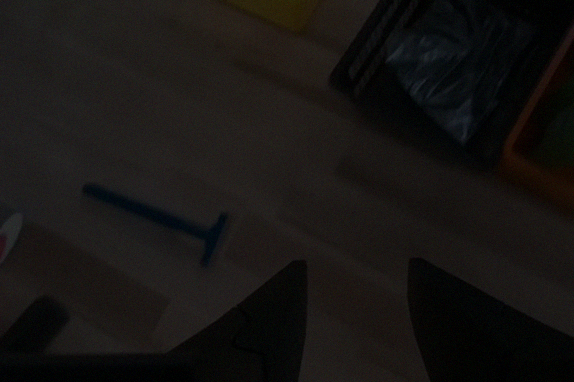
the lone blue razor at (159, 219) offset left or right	Left: 13 centimetres
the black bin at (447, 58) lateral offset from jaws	Right: 7 centimetres
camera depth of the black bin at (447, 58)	26 centimetres
